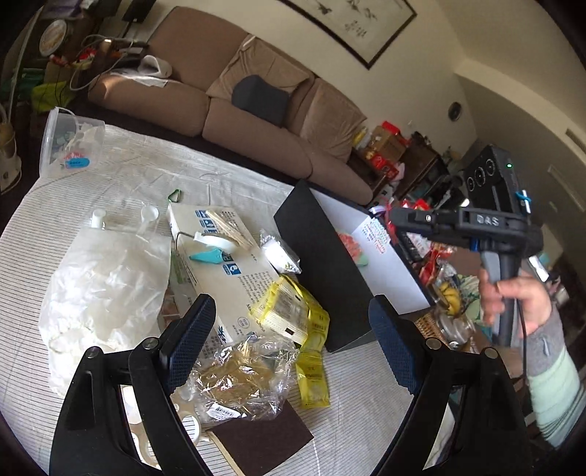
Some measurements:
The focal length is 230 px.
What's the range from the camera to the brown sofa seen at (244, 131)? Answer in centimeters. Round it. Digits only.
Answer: 99
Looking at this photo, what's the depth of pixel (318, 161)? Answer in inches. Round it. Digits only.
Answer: 51
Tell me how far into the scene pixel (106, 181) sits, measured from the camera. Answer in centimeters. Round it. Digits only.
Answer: 28
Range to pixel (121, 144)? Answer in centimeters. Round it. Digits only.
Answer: 35
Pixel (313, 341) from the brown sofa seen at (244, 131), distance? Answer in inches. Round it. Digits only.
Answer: 39
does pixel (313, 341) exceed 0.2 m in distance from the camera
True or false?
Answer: True
